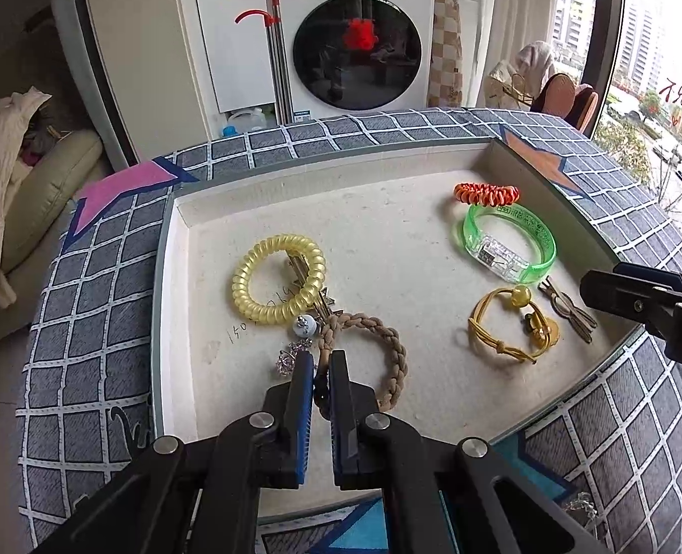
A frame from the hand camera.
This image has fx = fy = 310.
Operator: In this picture, how far from the camera is the point at (298, 477) (centimetres)?
Robot: About 5.9 cm.
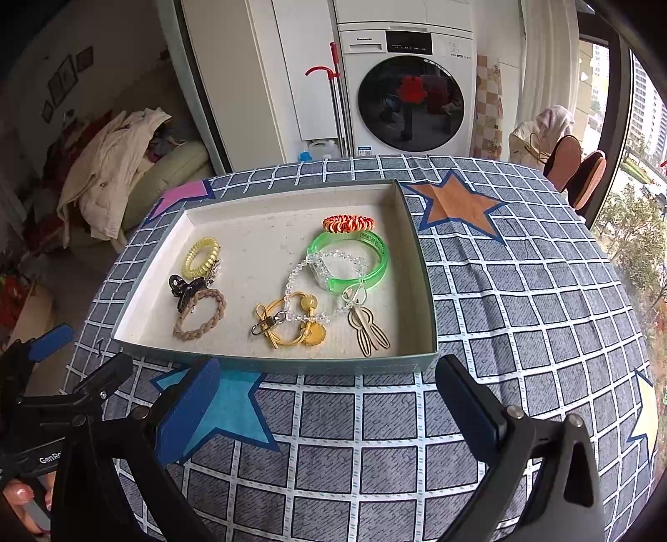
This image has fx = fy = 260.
Operator: In this picture, how far from the camera is the point at (335, 295) (centimetres)?
Robot: About 22.3 cm.
